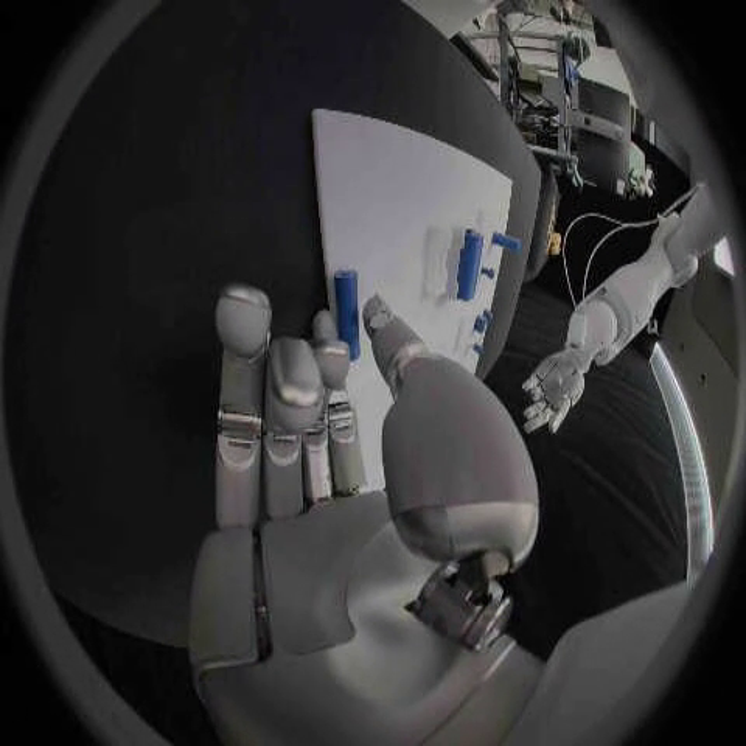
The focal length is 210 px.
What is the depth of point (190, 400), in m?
0.104
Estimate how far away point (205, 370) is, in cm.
10.6
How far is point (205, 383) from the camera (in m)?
0.108
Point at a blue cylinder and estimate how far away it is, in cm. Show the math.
Pixel: (470, 260)
Endpoints: (464, 298), (474, 232)
Apparent size = √((474 - 464)² + (298 - 232)²) = 67 px
Actual size ≈ 6.1 cm
Depth = focal length · actual size / apparent size = 210 · 6.1 / 67 = 19.1 cm
